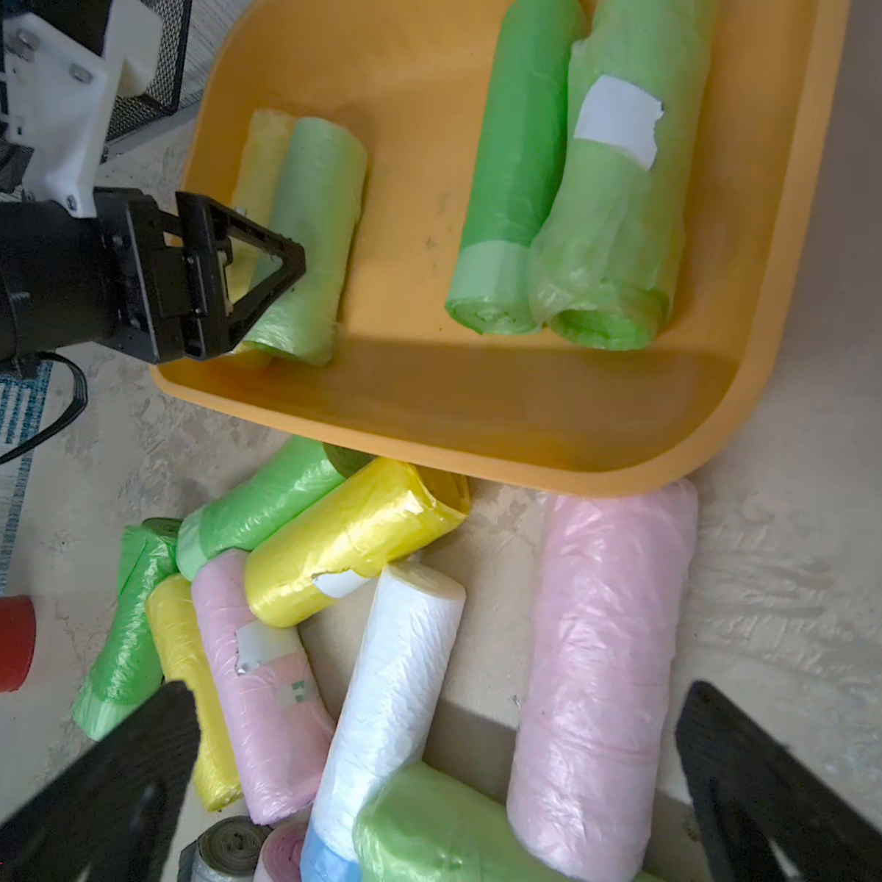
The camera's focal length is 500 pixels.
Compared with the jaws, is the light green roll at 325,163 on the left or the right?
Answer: Left
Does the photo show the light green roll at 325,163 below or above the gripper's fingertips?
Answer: Above
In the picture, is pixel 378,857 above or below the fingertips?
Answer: Below
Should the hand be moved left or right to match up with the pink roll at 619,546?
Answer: Right
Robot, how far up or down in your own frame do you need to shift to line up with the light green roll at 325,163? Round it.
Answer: Up 0.09 m
